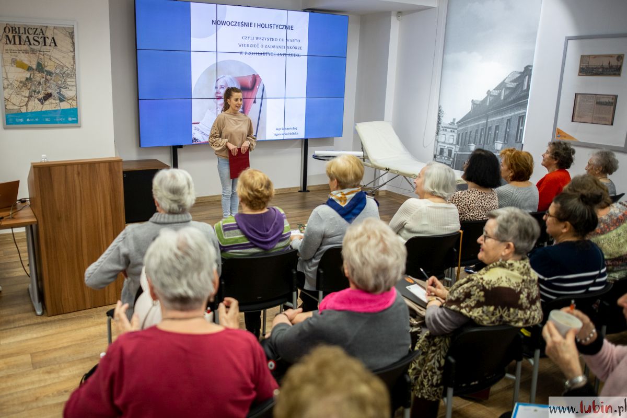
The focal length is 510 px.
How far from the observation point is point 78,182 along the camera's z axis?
334 cm

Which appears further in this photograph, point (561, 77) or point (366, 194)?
point (561, 77)

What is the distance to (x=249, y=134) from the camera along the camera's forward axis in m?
5.68

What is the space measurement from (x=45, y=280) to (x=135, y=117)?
3.00m

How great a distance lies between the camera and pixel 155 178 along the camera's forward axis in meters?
2.31

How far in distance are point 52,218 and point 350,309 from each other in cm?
249

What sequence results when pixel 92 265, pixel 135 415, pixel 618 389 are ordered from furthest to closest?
pixel 92 265
pixel 618 389
pixel 135 415

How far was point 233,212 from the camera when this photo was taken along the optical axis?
5.80m

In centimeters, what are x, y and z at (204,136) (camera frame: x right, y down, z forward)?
(-137, -90, 632)

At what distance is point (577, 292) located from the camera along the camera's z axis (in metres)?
2.41

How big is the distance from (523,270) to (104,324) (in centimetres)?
274

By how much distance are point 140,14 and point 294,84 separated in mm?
2134

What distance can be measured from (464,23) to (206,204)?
3.98 meters

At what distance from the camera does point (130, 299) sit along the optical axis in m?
2.49

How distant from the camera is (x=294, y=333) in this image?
1724mm

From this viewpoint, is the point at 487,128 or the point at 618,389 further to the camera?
the point at 487,128

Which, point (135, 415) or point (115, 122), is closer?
point (135, 415)

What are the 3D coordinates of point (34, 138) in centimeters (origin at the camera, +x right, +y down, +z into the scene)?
(-269, -68, 489)

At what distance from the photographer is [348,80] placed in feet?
25.0

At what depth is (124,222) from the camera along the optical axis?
3.54 meters

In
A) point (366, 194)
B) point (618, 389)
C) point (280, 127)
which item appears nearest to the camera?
point (618, 389)

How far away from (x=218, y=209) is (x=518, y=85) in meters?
3.85

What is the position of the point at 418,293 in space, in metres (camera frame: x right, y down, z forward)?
(0.50, 0.40, 2.39)
